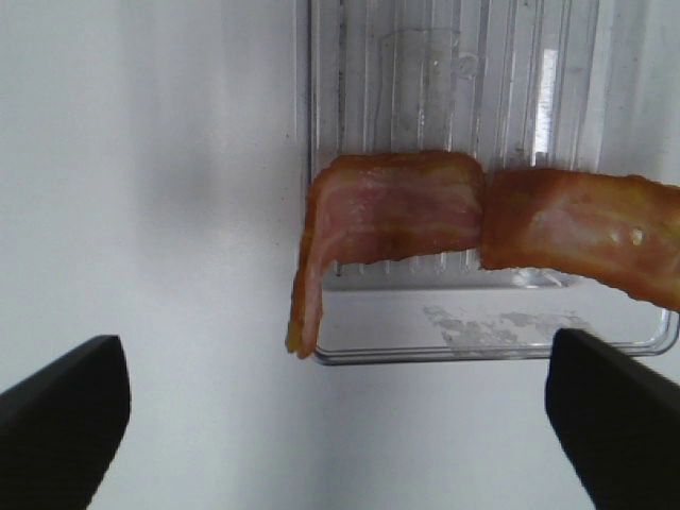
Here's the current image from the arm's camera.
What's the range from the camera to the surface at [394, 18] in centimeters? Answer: 20.1 cm from the camera.
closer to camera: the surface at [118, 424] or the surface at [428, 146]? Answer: The closer one is the surface at [118, 424].
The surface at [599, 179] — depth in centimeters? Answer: It's about 21.3 cm away.
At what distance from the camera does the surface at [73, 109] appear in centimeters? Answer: Close to 19.5 cm.
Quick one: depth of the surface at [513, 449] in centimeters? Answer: About 25.1 cm.
